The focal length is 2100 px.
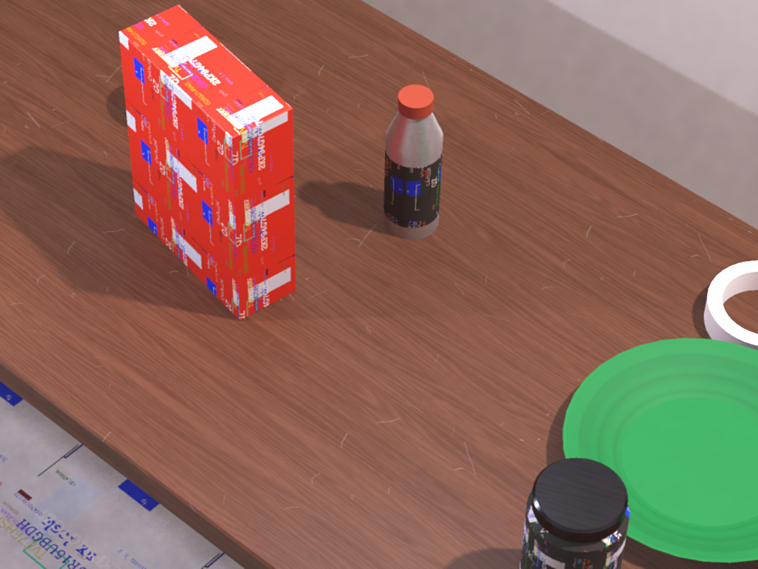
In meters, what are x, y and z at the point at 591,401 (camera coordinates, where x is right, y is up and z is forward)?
(0.173, -0.095, 1.715)

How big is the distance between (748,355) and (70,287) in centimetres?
58.2

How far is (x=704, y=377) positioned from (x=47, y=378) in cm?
54.7

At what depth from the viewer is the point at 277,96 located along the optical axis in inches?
65.94

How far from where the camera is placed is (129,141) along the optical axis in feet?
5.953

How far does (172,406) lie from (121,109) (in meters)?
0.372

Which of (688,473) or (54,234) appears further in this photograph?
(54,234)

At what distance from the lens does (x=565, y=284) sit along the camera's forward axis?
1.831 metres

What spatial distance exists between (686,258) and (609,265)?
69 millimetres

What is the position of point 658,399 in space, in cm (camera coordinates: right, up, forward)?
(23.1, -9.5, 173.4)

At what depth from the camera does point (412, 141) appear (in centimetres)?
178.5

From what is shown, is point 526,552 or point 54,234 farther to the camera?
point 54,234

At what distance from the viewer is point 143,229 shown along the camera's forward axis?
1.868m

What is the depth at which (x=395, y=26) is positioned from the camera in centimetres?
206.9

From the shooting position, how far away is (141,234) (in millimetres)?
1863

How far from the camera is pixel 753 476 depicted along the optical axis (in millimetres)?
1682

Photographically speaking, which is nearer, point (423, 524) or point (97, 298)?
point (423, 524)
